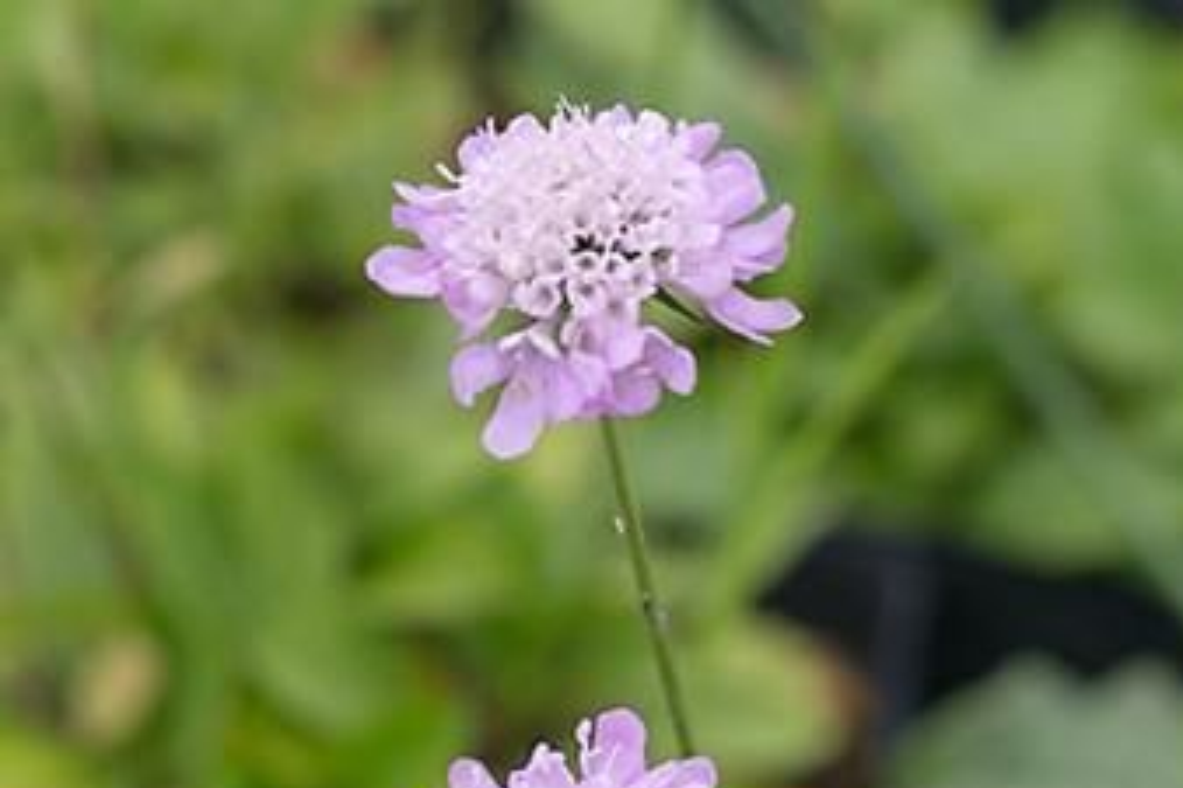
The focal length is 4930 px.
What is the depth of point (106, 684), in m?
0.763
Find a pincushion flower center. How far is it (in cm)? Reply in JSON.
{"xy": [579, 215], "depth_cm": 45.3}
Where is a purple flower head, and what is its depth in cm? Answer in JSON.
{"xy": [586, 260], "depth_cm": 45.3}
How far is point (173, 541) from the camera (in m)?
0.761
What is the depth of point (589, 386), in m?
0.450
